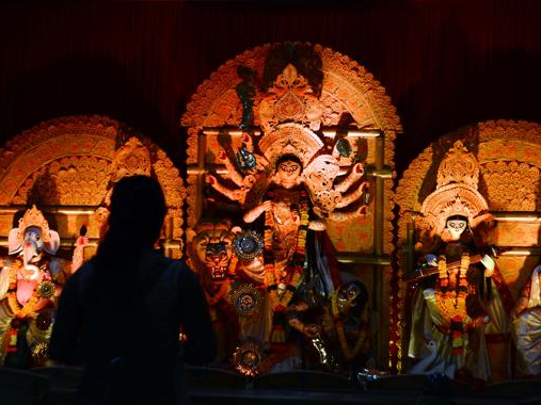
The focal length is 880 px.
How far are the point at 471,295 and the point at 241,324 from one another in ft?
6.06

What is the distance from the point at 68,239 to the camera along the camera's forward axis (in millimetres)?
7677

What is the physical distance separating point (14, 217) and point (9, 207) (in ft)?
0.52

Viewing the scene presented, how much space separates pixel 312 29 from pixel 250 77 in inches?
32.2

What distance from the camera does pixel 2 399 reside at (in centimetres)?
284

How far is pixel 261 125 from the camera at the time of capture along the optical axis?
741cm

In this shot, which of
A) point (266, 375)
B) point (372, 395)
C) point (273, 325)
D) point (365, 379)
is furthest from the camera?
point (273, 325)

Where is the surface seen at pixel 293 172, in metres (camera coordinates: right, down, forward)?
(0.19, -0.25, 7.14)

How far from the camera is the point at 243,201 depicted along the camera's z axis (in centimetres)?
732

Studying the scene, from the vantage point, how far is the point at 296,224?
7.07 metres

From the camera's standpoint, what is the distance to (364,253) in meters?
7.27

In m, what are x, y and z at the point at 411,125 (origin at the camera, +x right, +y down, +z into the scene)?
(1.24, -0.68, 7.71)

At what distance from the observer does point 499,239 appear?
7.34 metres

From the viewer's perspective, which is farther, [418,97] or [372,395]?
[418,97]

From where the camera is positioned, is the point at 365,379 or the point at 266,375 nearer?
the point at 266,375

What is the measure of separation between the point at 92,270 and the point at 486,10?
6.26 metres

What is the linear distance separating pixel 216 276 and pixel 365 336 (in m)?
1.29

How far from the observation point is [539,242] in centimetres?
729

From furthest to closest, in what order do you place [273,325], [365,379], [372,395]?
[273,325] > [365,379] > [372,395]

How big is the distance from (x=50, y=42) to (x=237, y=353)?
135 inches

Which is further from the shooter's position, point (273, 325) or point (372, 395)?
point (273, 325)

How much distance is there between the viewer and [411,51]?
7.71 m

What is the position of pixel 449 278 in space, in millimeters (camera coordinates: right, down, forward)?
(1430, 608, 6976)
